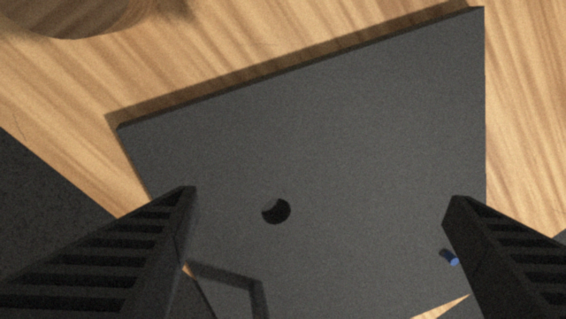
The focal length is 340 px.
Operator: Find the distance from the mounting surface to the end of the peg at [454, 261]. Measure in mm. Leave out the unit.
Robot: 8
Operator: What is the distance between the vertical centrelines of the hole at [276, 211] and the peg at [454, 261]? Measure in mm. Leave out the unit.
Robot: 136
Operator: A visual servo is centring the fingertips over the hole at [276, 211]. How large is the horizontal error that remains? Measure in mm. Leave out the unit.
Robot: 57
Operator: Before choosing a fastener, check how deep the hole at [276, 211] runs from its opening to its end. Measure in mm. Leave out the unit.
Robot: 10
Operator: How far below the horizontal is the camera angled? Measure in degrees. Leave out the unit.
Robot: 64
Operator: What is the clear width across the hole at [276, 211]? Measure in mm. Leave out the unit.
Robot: 18
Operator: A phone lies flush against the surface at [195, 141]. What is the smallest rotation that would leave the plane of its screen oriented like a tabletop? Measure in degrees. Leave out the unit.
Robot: 0
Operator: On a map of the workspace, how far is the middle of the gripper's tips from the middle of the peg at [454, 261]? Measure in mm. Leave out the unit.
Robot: 170
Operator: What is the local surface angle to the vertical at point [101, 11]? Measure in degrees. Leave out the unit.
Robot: 90
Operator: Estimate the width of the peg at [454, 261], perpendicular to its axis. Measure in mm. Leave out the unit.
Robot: 7
